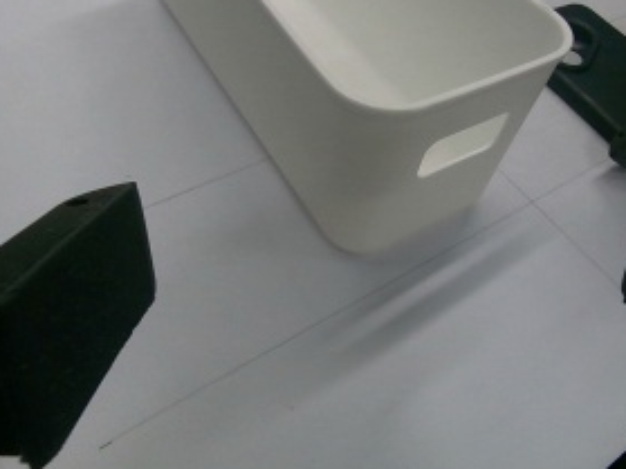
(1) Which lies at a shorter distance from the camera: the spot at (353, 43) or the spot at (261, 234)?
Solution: the spot at (261, 234)
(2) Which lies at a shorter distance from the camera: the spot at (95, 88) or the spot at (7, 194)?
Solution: the spot at (7, 194)
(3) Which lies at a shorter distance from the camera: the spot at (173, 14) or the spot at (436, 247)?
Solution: the spot at (436, 247)
